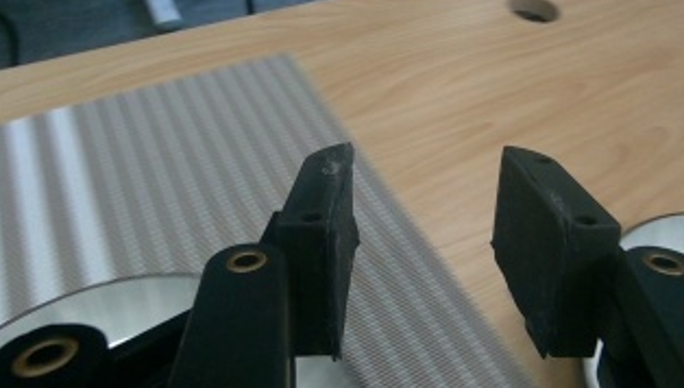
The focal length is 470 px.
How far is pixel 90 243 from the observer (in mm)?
257

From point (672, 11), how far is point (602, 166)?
0.25 m

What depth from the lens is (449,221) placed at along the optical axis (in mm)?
269

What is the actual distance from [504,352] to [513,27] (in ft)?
0.96

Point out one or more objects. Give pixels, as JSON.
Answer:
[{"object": "small plate", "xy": [86, 319]}]

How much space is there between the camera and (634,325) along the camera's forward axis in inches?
2.42

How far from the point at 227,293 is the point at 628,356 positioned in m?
0.06

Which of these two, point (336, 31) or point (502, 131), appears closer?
point (502, 131)

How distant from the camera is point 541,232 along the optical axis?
8.0 centimetres

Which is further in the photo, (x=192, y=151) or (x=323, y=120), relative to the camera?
(x=323, y=120)

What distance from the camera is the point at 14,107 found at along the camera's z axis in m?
0.32

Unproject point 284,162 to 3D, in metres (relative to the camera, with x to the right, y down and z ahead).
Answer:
(-0.035, -0.020, 0.294)

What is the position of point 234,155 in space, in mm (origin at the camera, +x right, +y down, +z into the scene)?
(-65, -24, 296)

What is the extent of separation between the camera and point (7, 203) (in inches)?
10.67

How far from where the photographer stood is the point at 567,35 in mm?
391

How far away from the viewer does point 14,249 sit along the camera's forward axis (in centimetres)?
25.4

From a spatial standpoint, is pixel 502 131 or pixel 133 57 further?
pixel 133 57
